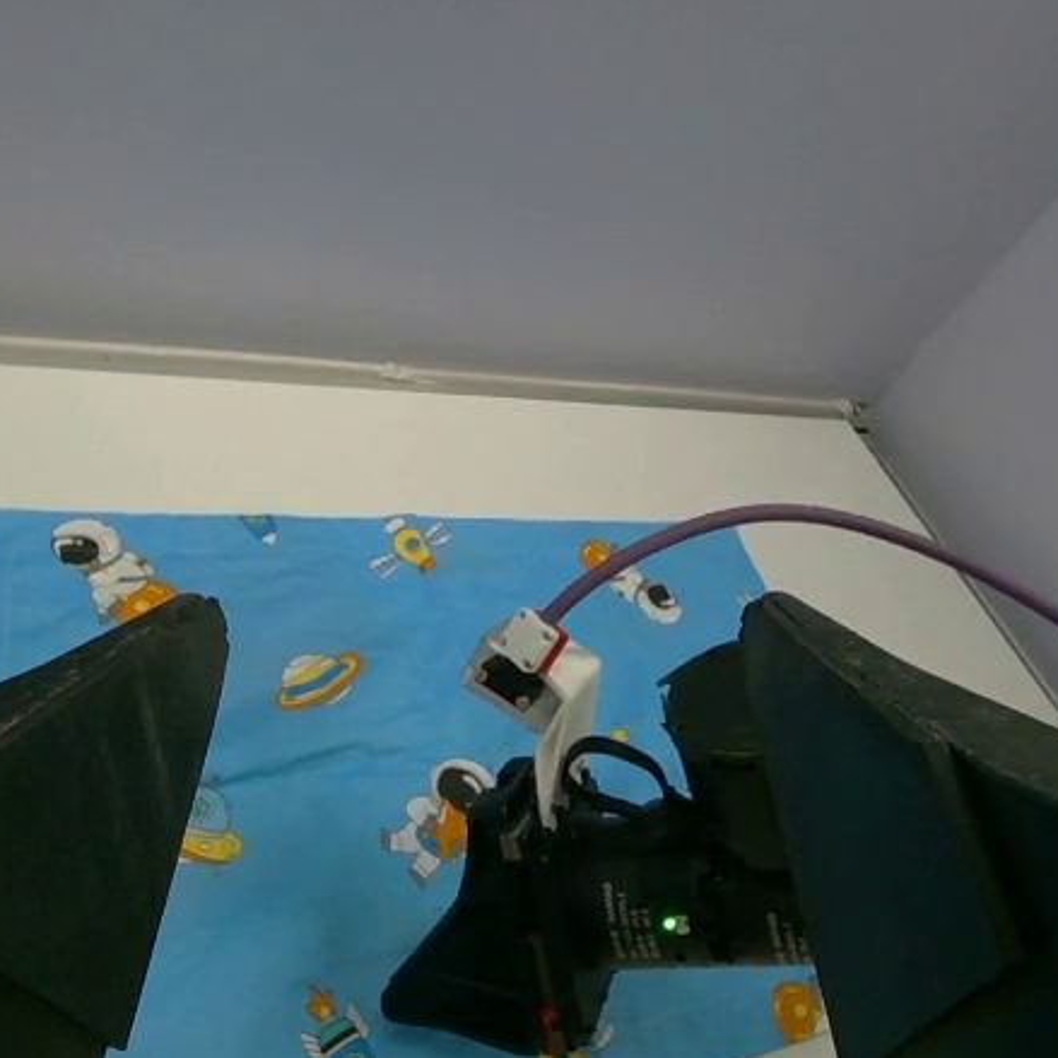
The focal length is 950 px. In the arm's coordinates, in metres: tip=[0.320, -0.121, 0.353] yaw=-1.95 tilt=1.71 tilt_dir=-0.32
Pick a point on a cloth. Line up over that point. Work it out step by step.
Cloth: pixel (324, 847)
Spot straight below the gripper: below the picture
Error right in the picture ≈ 0.037 m
Error up in the picture ≈ 0.126 m
Picture right, in the arm's axes = (cos(yaw), sin(yaw)) = (cos(-1.95), sin(-1.95)) = (-0.370, -0.929)
Picture up, in the arm's axes = (-sin(yaw), cos(yaw)) = (0.929, -0.370)
Move = error right × picture right + error up × picture up = 0.037 × (-0.370, -0.929) + 0.126 × (0.929, -0.370) = (0.103, -0.081) m
Goal = tip + move = (0.320, -0.121) + (0.103, -0.081) = (0.423, -0.202) m
Distance to move = √(0.103² + (-0.081)²) = 0.131 m
Lined up before moving (within 0.02 m)? 0.131 ≥ 0.02, so no
